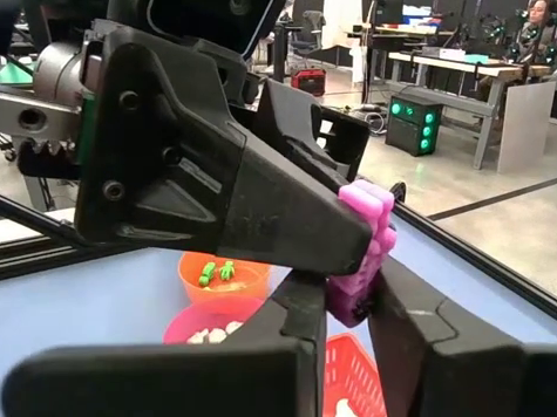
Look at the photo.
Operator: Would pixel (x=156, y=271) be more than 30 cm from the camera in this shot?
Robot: yes
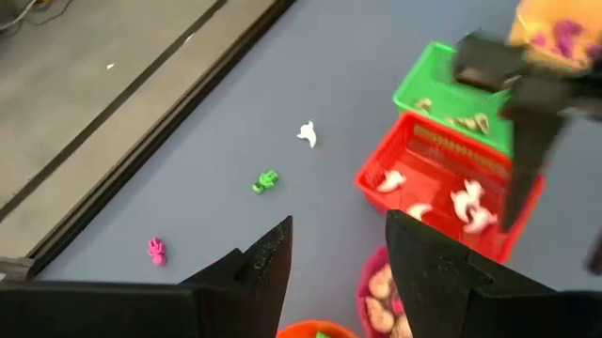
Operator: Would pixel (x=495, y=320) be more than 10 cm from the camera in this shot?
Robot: no
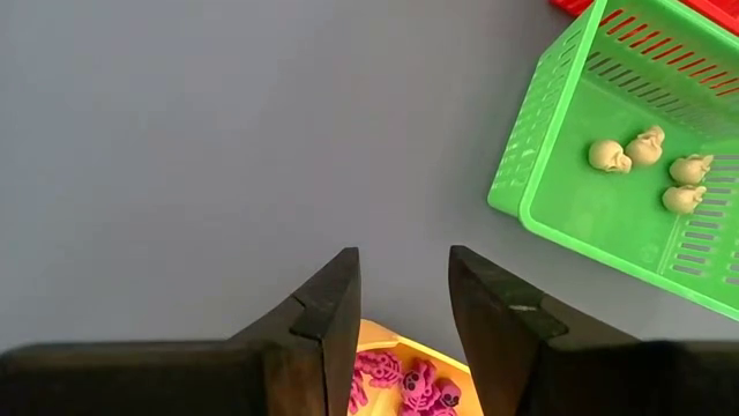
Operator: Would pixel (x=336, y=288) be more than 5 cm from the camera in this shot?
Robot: yes
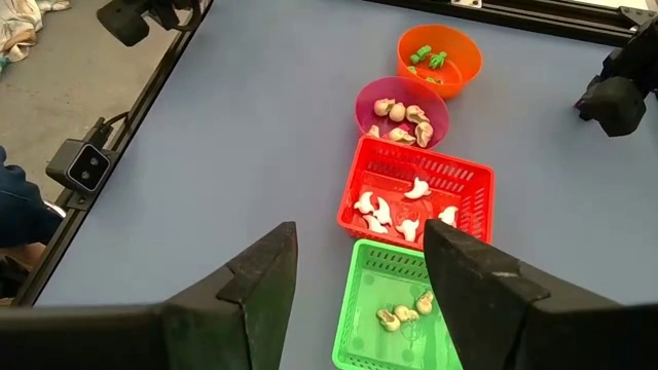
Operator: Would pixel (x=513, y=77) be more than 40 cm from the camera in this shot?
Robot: yes
